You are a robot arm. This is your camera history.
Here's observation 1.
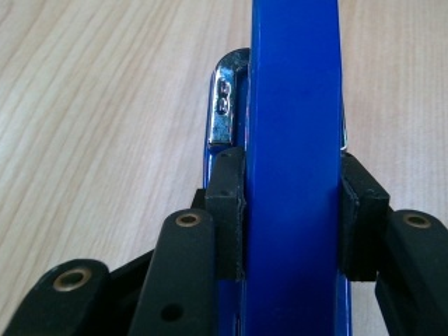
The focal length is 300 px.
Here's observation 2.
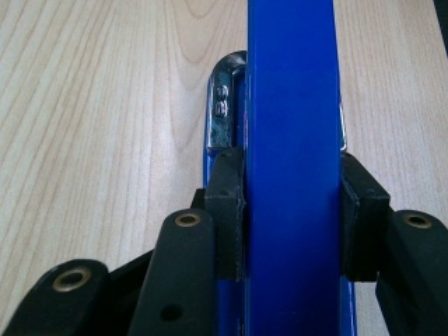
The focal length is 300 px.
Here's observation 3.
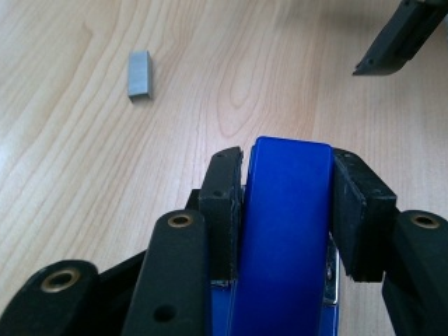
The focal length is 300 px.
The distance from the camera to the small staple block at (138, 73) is 0.19 meters.
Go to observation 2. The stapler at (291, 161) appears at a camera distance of 0.08 meters.
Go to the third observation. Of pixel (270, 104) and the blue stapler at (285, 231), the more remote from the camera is pixel (270, 104).
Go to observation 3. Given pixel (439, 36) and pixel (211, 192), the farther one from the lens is pixel (439, 36).
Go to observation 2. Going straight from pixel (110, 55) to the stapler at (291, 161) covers 0.12 meters.
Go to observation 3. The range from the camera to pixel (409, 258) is 0.06 meters.
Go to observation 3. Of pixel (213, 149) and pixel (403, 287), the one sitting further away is pixel (213, 149).
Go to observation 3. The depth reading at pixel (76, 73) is 0.21 meters.
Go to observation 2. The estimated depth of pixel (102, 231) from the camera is 0.12 meters.
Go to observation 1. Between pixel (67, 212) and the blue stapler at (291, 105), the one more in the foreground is the blue stapler at (291, 105).
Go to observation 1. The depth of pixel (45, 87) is 0.15 meters.
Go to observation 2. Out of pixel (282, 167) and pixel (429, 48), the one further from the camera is pixel (429, 48).
